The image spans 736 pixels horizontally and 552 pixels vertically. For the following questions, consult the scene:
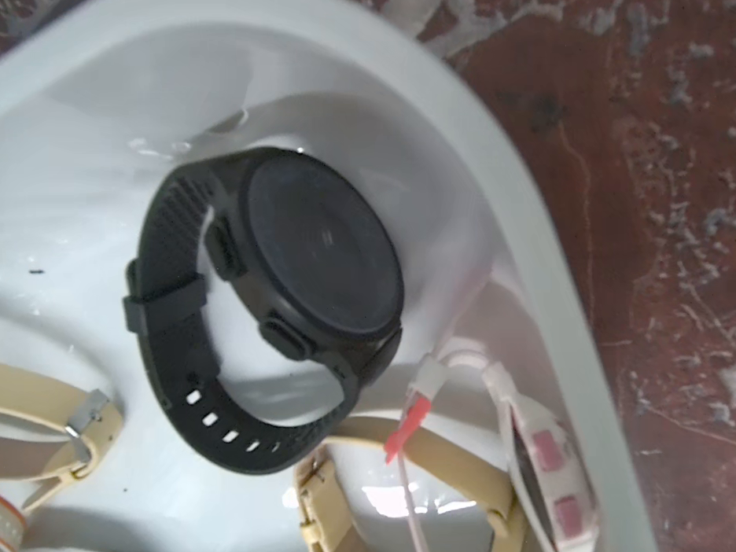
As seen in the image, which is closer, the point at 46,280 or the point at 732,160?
the point at 732,160

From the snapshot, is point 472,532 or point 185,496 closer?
point 472,532

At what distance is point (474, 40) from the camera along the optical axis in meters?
0.125

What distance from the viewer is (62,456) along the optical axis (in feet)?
0.560

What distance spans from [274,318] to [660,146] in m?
0.092

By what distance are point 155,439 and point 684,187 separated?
0.165 metres

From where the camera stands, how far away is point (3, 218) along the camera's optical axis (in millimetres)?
144

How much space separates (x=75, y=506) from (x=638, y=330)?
19.1cm

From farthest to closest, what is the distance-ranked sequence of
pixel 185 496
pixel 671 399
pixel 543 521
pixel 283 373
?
1. pixel 185 496
2. pixel 283 373
3. pixel 671 399
4. pixel 543 521

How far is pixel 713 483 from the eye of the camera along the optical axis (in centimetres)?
12.8

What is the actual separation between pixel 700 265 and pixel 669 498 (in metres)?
0.060

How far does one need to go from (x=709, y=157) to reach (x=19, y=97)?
5.19 inches

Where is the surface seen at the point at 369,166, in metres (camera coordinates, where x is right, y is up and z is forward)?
(0.001, 0.024, 0.132)

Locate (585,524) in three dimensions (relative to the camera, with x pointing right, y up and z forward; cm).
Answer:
(4.3, -4.6, 9.7)

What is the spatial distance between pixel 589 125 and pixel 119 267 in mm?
132

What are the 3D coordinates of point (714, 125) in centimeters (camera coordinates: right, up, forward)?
(7.6, 3.1, 11.4)

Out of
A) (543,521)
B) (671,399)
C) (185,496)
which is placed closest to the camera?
(543,521)

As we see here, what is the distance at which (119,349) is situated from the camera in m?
0.168

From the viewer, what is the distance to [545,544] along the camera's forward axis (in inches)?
4.14

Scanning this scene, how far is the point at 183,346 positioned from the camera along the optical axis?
149 millimetres

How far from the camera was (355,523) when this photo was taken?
0.156m

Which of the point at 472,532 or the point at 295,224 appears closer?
the point at 295,224

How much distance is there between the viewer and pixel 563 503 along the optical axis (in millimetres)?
99
